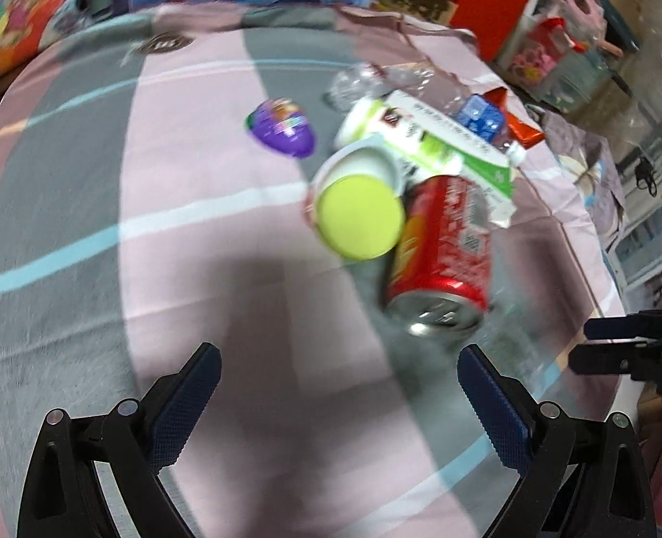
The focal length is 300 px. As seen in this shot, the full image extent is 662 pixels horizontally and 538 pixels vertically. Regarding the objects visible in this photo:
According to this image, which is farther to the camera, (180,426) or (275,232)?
(275,232)

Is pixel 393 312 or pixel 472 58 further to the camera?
pixel 472 58

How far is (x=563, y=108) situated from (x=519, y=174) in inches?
27.12

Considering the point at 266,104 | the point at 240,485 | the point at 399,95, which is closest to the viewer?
the point at 240,485

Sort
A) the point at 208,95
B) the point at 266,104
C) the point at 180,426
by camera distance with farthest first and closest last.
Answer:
the point at 208,95
the point at 266,104
the point at 180,426

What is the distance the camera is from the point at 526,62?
1.611 ft

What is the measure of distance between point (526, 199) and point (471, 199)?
0.631ft

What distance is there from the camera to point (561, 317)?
0.727 ft

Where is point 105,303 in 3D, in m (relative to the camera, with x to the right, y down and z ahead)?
(-0.128, 0.020, 0.131)

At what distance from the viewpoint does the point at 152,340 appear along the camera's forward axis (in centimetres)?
13.2

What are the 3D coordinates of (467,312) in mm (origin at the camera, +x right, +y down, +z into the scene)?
(72, 23, 144)

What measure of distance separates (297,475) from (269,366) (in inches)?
2.36

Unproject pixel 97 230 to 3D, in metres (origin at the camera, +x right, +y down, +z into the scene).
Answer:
(-0.152, -0.024, 0.147)

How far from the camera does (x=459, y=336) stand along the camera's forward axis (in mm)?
175

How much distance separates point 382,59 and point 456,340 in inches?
15.15

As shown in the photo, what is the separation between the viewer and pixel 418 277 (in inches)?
5.69

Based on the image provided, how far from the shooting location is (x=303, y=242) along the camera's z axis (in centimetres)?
18.3

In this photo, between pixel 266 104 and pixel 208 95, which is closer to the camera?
pixel 266 104

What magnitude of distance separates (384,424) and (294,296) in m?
0.088

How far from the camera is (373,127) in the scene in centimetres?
18.4

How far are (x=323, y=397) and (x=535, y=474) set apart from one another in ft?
0.383

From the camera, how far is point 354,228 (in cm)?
17.7

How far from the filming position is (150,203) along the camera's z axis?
16.6 cm
